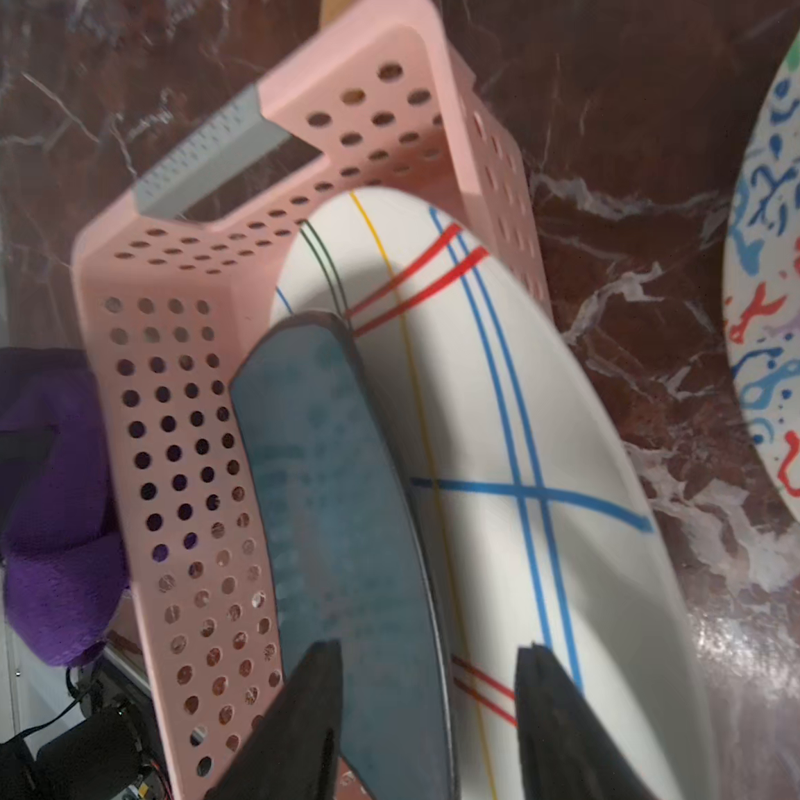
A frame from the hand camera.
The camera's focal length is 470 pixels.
Depth aside, aligning with the pink perforated basket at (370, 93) needs a move of 24 mm left and 101 mm up.
Only counting the approach direction, the pink perforated basket is forward of the fingertip plane by 106 mm.
The gap from the gripper tips to the purple cloth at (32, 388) is around 216 mm.
